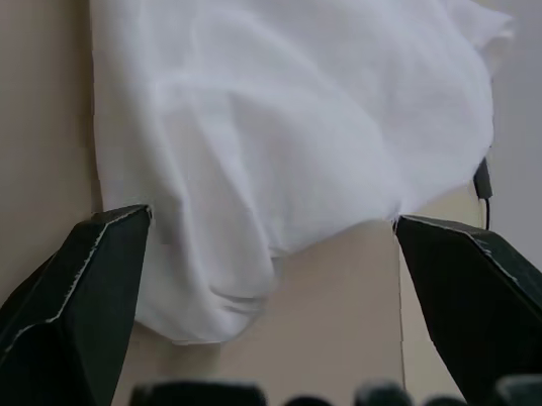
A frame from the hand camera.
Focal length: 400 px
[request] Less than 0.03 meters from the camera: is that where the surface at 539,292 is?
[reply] No.
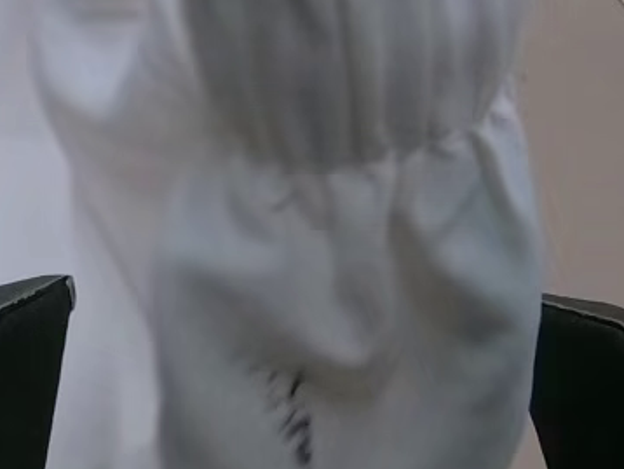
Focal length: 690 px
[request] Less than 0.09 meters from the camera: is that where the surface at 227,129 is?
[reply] Yes.
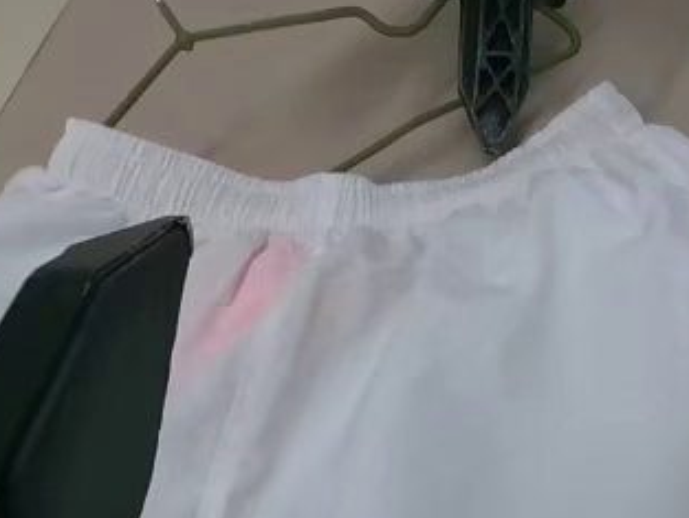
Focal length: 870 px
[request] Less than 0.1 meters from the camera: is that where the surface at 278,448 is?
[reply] No.
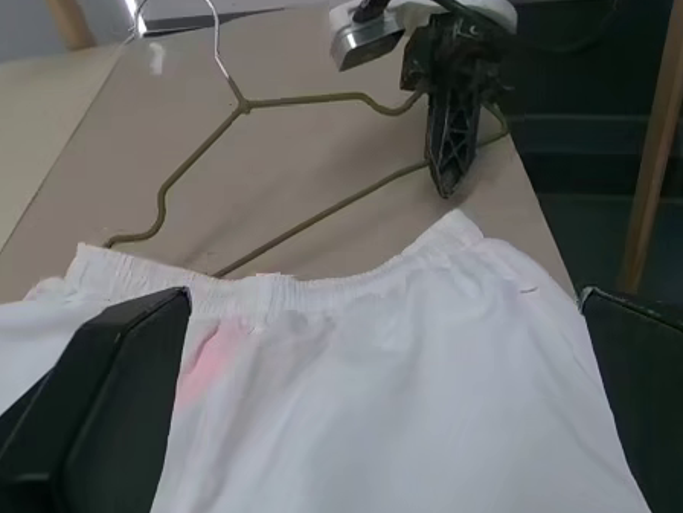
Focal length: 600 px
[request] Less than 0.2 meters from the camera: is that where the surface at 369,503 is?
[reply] No.
